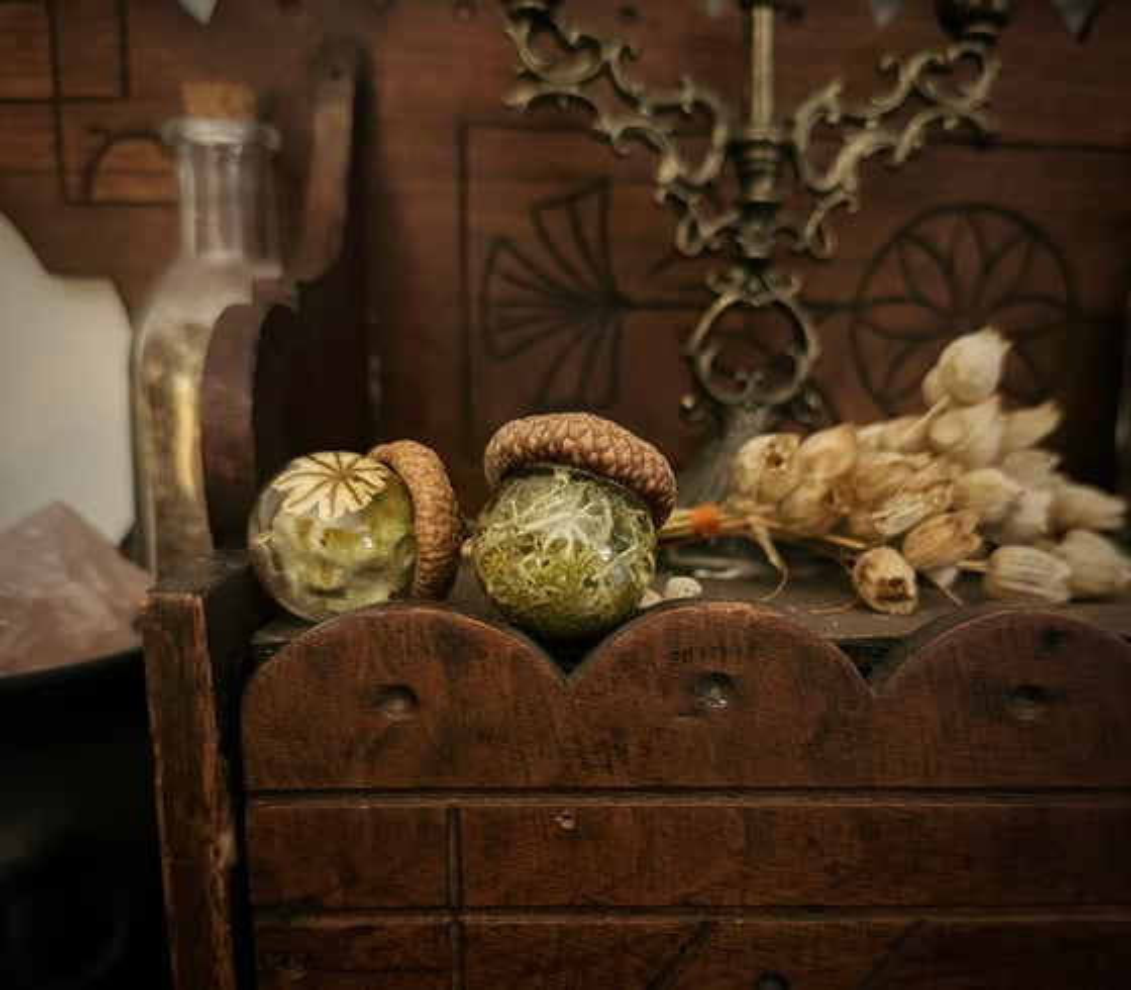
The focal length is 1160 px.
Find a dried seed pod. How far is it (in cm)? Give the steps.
Position in the image: (1026, 574)
Endpoints: (986, 568), (1067, 582)
Size in the image = √((1067 − 986)² + (582 − 568)²) = 82 px
Physical size ≈ 1.5 cm
Distance from the camera = focal length × physical size ÷ size in the image = 1160 × 1.5 ÷ 82 = 21.2 cm
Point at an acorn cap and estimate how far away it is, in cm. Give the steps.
Position in the image: (584, 455)
Endpoints: (495, 433), (673, 475)
Size in the image = √((673 − 495)² + (475 − 433)²) = 183 px
Physical size ≈ 2.9 cm
Distance from the camera = focal length × physical size ÷ size in the image = 1160 × 2.9 ÷ 183 = 18.4 cm
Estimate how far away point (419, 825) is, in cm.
18.2
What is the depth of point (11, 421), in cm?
29.9
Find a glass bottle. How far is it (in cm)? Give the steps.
Position in the image: (188, 320)
Endpoints: (152, 570), (233, 122)
Size in the image = √((233 − 152)² + (570 − 122)²) = 455 px
Physical size ≈ 10.2 cm
Distance from the camera = focal length × physical size ÷ size in the image = 1160 × 10.2 ÷ 455 = 26.0 cm
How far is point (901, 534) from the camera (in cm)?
21.4
